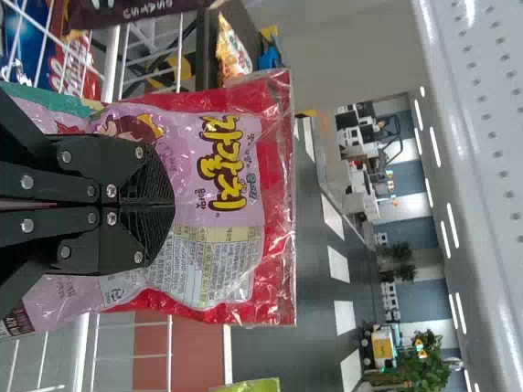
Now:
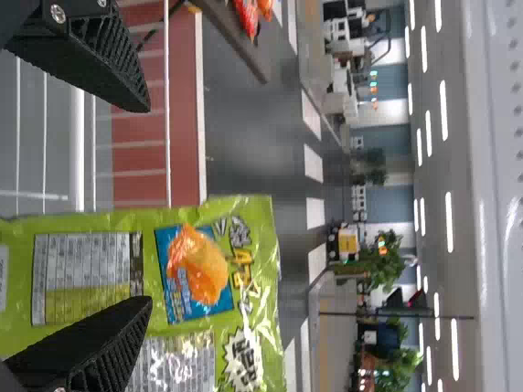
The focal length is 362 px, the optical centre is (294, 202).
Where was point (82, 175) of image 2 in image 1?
[84, 355]
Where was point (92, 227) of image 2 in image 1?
out of view
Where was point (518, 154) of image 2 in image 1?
out of view
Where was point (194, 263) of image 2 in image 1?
out of view
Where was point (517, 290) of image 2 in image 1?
out of view
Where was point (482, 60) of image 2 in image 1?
[487, 231]
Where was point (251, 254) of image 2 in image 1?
out of view
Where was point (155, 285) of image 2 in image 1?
out of view
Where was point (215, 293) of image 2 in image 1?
out of view
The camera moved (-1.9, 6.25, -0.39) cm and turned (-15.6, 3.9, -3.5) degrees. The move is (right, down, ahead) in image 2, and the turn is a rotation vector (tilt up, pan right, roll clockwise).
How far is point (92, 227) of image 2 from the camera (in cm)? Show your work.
Match in image 1: out of view, so can't triangulate
Estimated depth ≈ 24.3 cm
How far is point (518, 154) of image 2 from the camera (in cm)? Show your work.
Match in image 1: out of view, so can't triangulate
Estimated depth ≈ 25.3 cm
